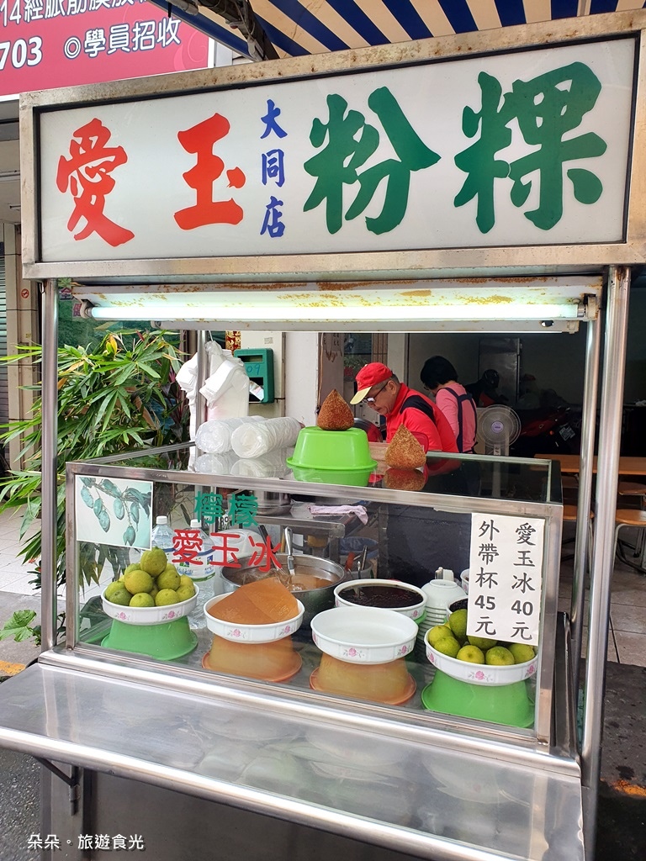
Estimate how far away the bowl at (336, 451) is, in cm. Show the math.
Opposite edges: (287, 461), (375, 462)
Actual size ≈ 24.1 cm
Size in pixels = √((375 − 287)² + (462 − 461)²) = 88 px
Focal length ≈ 650 px
Depth = focal length × actual size / size in pixels = 650 × 24.1 / 88 = 178.0 cm
